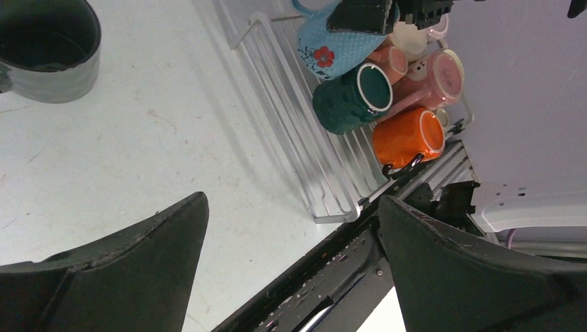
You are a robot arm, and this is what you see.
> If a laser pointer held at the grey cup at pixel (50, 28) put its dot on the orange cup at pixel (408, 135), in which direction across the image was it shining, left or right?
Right
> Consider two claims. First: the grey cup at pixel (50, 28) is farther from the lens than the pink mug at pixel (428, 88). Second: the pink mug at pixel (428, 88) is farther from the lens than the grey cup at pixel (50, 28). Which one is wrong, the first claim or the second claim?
The first claim
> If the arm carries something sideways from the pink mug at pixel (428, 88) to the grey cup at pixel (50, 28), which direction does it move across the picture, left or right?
Left
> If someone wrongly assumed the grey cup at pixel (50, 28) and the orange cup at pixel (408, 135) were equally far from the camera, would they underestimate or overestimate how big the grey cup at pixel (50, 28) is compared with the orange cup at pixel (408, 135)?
Overestimate
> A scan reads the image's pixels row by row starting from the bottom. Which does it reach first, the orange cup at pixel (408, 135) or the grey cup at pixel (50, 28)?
The orange cup
